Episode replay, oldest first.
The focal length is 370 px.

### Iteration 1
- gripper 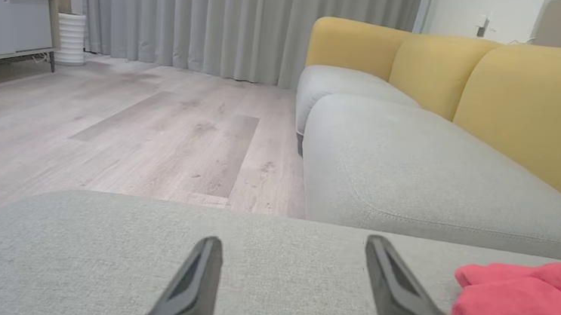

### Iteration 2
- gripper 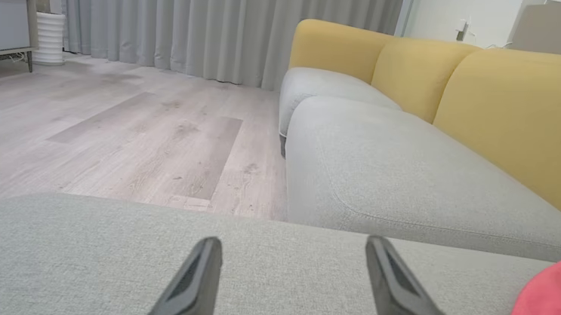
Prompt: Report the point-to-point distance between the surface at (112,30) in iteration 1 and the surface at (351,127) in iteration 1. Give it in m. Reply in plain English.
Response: Looks like 3.18 meters.

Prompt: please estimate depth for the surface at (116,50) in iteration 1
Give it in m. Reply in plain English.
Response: That's 3.57 meters.

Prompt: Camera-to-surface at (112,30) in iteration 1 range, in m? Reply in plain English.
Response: Roughly 3.53 meters.

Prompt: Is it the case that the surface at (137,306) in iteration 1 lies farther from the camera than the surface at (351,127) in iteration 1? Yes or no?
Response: No

